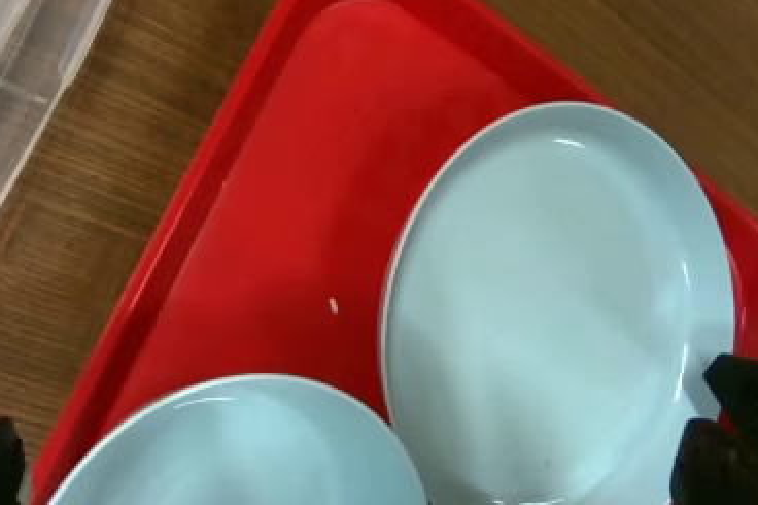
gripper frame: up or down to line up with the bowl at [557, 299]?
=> It's down in the gripper's frame.
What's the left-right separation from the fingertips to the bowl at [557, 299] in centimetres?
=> 8.9 centimeters right, approximately.
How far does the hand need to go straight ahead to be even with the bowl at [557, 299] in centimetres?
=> Roughly 17.8 centimeters.
